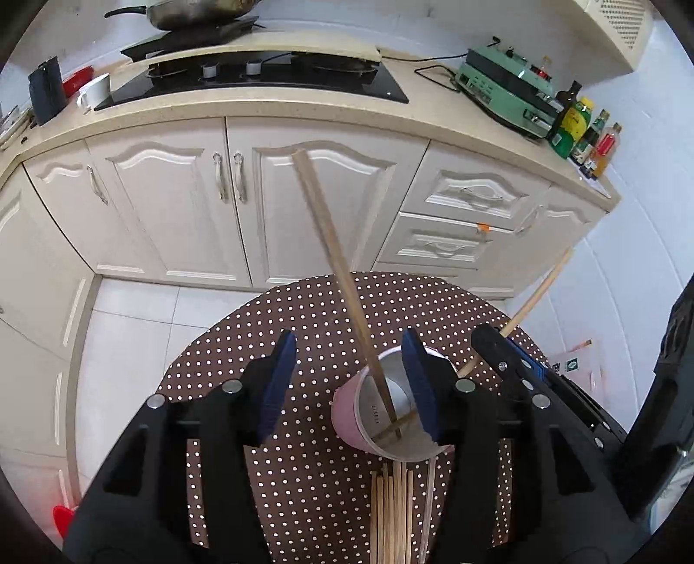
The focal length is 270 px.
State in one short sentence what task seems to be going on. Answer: Wooden sticks, likely chopsticks, seem to be being put into a pink container.
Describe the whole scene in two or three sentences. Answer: A kitchen with cream cabinets and a curved countertop holds a black cooktop, a pan, a green appliance and several bottles. In front of it is a surface covered in brown cloth with white dots, with a pink cup-like container holding wooden sticks and more sticks lying beside it. Black gripper jaws reach in from the bottom of the view.
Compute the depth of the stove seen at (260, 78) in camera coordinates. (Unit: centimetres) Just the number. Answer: 41.6
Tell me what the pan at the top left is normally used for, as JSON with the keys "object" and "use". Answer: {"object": "pan", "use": "cooking or frying food"}
